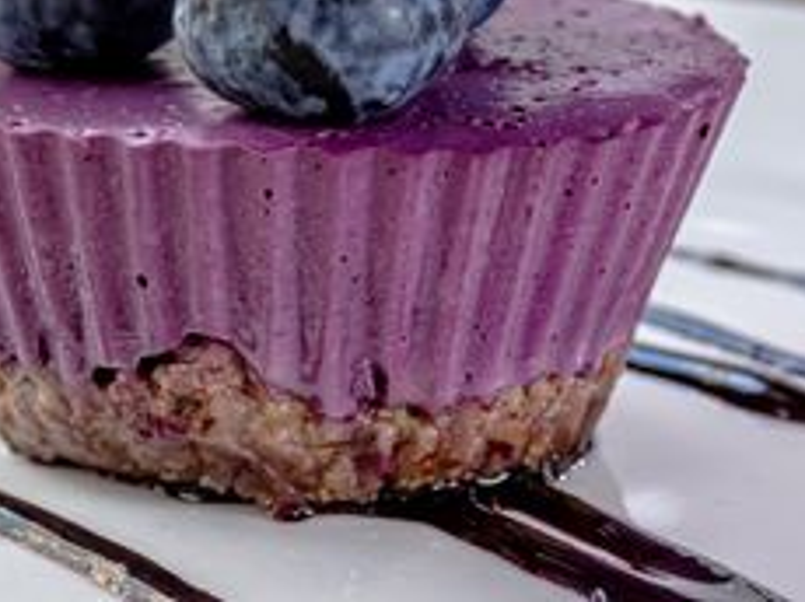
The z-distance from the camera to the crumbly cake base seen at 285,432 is 310mm.
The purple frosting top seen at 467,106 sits 305mm from the camera.
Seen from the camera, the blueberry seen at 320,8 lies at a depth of 294mm.
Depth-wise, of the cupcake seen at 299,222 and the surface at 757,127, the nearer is the cupcake seen at 299,222.
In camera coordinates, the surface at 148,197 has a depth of 305mm.
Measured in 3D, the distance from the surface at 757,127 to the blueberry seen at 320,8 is 71mm.
